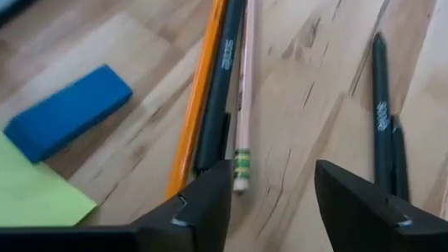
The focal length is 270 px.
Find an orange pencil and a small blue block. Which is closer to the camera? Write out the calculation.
Orange pencil: pixel (204, 82), depth ≈ 14.4 cm
Small blue block: pixel (68, 111), depth ≈ 11.7 cm
Depths: 11.7 < 14.4
Answer: small blue block
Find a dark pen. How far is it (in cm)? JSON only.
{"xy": [225, 65], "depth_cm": 15.0}
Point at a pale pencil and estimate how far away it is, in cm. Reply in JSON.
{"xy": [252, 57], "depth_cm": 16.2}
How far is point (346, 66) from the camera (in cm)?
18.2
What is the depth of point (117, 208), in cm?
11.4
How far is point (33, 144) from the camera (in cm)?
10.9
